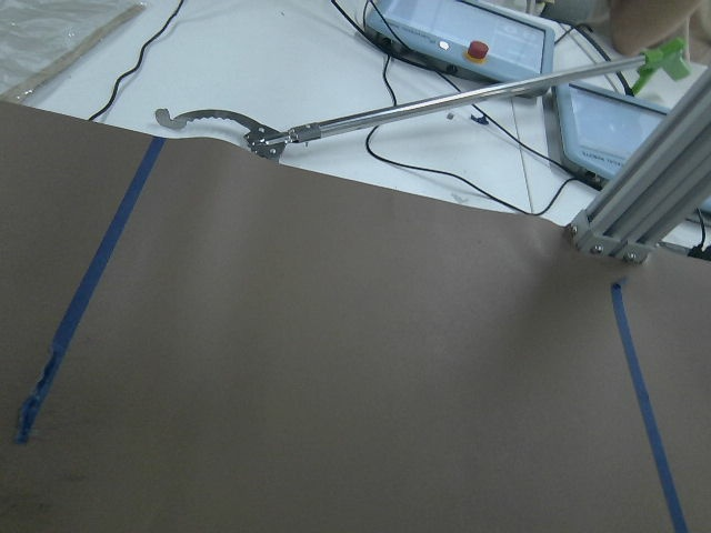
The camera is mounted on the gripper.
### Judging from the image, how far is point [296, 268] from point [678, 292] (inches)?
From point [296, 268] to point [678, 292] it is 13.5in.

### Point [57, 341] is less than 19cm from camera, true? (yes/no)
No.

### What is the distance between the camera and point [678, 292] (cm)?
Seen from the camera, point [678, 292] lies at a depth of 46.0cm.

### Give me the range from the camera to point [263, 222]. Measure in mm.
The depth of point [263, 222] is 397mm.

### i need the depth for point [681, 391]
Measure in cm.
The distance between the lens and point [681, 391] is 39.5cm.

